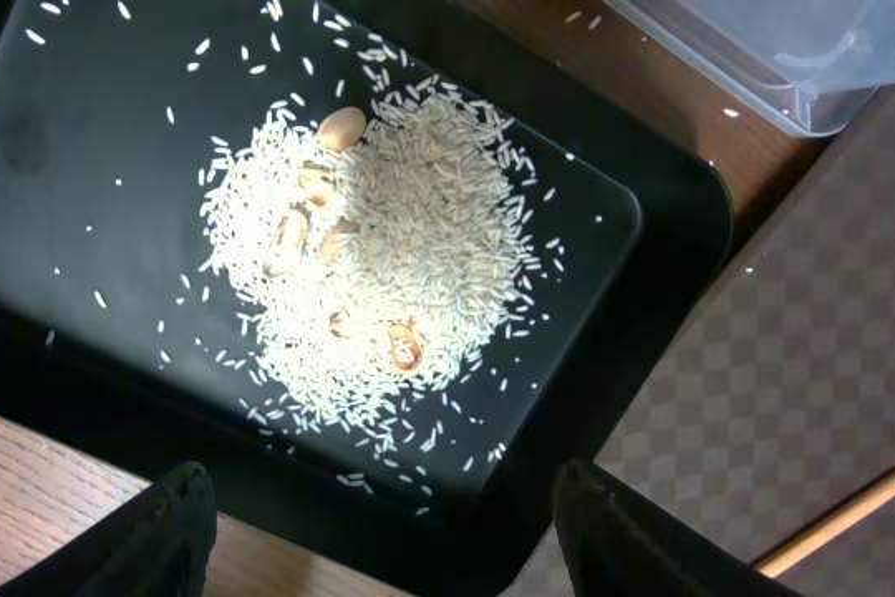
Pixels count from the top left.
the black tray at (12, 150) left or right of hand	Left.
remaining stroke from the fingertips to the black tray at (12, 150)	0.130 metres.
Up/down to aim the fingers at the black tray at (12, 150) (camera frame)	Up.
